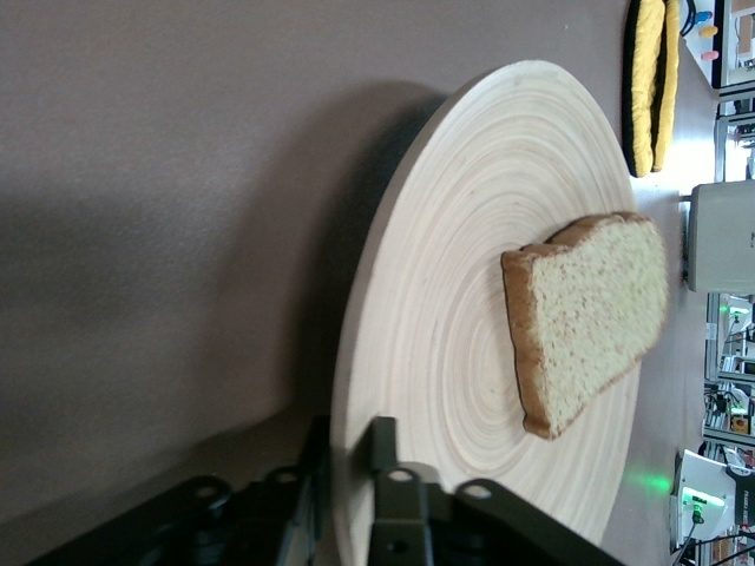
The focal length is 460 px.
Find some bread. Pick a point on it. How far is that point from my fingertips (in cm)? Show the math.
Where the fingertips would meet: pixel (352, 460), depth ≈ 16.4 cm
Bread: pixel (596, 313), depth ≈ 29.2 cm
Ahead = object depth − fingertip depth = 29.2 − 16.4 = 12.8 cm
Right of the fingertips ≈ 14.8 cm
Down from the fingertips ≈ -4.6 cm
Distance = √(ahead² + right² + down²) = √(12.8² + 14.8² + (-4.6)²) = 20.1 cm
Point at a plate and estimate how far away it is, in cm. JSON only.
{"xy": [472, 295], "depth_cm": 22.7}
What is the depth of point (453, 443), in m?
0.217
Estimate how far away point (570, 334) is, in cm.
27.0
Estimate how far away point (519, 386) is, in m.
0.264
